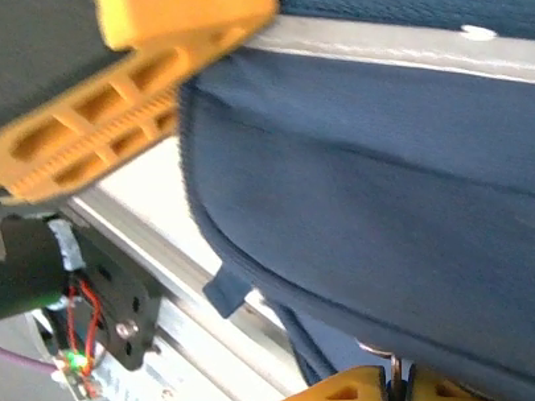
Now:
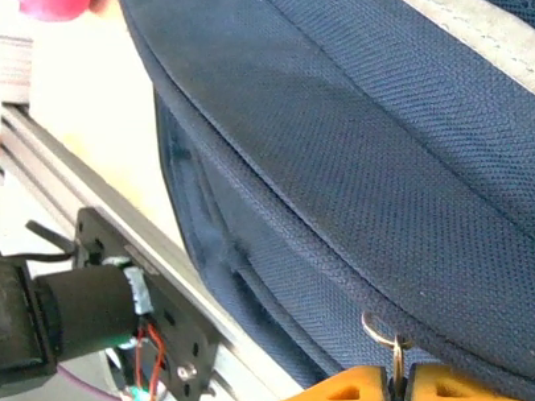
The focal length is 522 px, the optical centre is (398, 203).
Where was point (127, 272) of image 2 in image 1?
[52, 225]
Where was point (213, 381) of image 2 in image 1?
[157, 338]
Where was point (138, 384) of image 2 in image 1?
[72, 347]
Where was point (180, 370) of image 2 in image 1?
[119, 327]
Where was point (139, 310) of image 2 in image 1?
[69, 266]
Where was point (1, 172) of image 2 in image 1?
out of view
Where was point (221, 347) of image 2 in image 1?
[164, 300]
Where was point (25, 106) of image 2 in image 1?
out of view
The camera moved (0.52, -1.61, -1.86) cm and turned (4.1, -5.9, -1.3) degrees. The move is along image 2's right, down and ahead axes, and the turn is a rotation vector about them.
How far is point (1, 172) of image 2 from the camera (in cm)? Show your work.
Same point in image 1: out of view, so can't triangulate
Estimated depth ≈ 57.8 cm
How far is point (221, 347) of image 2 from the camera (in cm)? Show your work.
Same point in image 1: (164, 300)
Lens distortion: small
Without the rotation = (164, 300) rotated by (-4.1, 5.9, 1.3) degrees = (220, 330)
Shift in y = 330 − 347 = -17 px
Pixels from centre = 330 − 203 = 127 px
Depth = (focal length × move down − pixels from centre × move ahead) ÷ shift = (522 × (-1.61) − 127 × (-1.86)) ÷ (-17) = (-840.42 − (-236.22)) ÷ (-17) = -604.2 ÷ (-17) = 35.5 cm
